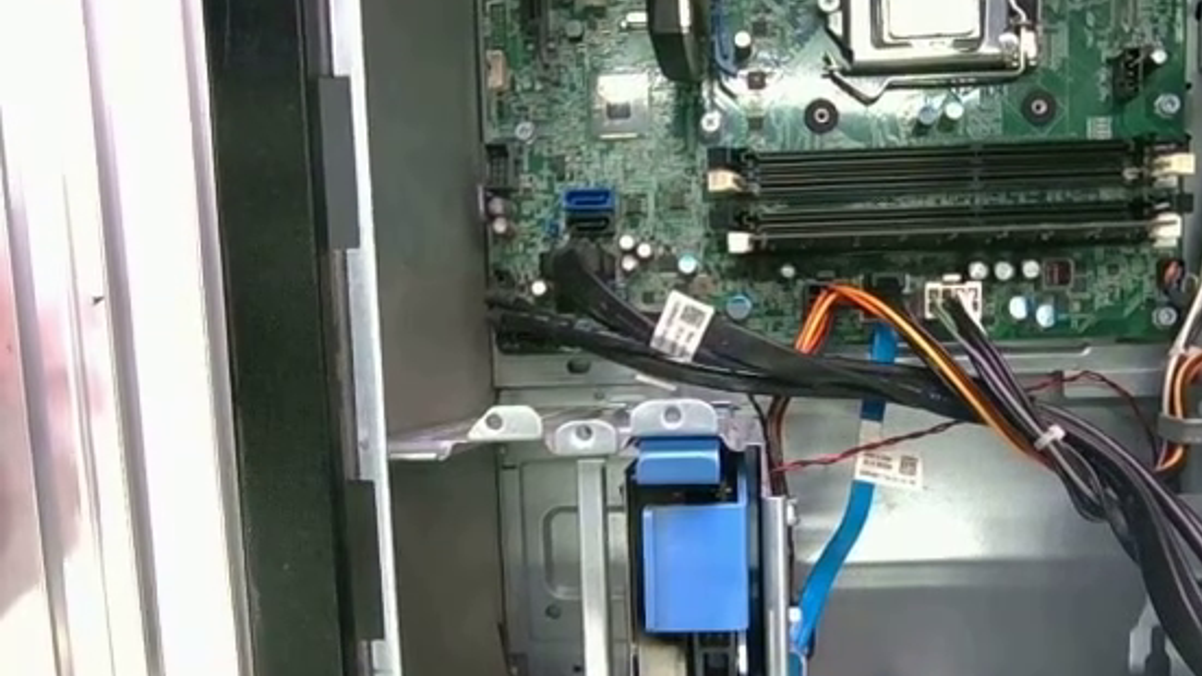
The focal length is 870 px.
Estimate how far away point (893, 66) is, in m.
0.299
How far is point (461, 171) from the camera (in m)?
0.285
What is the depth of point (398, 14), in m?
0.235
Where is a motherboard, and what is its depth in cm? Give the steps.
Pixel: (764, 97)
Edges: (485, 118), (1185, 118)
Apparent size = 1185 - 485 = 700 px
Physical size ≈ 24.6 cm
Distance from the camera = focal length * physical size / apparent size = 870 * 24.6 / 700 = 30.6 cm
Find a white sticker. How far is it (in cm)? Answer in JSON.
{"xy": [686, 319], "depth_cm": 24.1}
